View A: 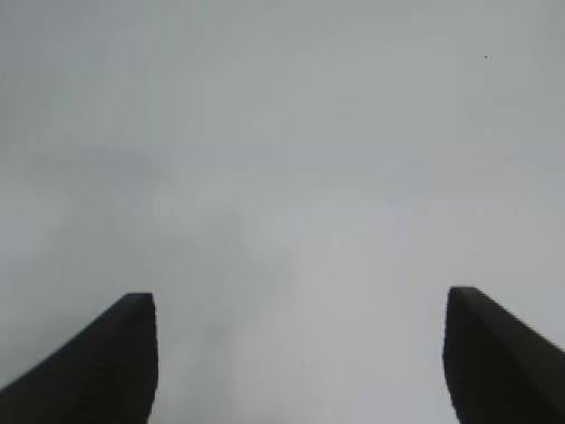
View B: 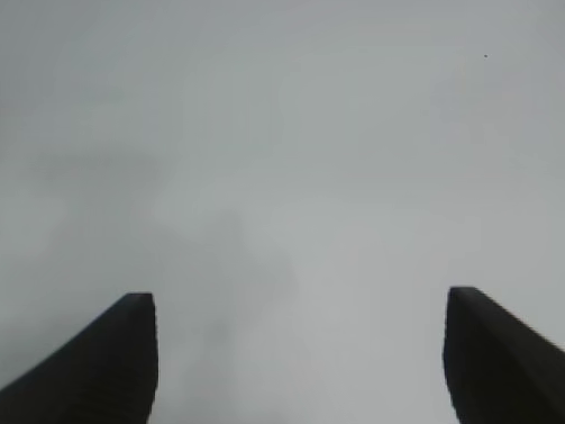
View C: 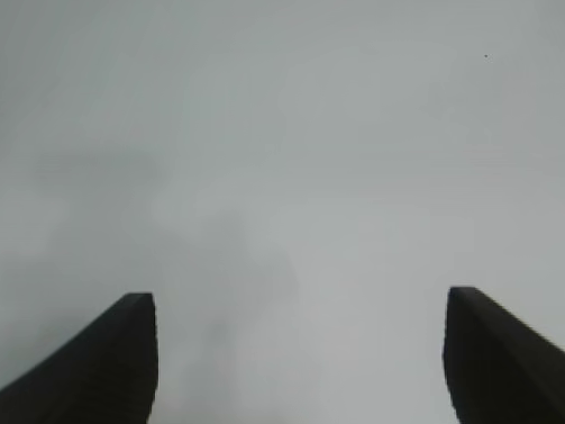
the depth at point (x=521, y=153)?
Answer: 44.1 centimetres
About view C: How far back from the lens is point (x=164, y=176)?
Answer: 42.2 centimetres
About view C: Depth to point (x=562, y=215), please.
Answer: 41.0 centimetres
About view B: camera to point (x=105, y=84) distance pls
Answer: 47.1 centimetres
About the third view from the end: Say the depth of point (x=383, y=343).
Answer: 35.6 centimetres
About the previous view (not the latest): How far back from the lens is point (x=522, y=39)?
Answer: 51.7 centimetres
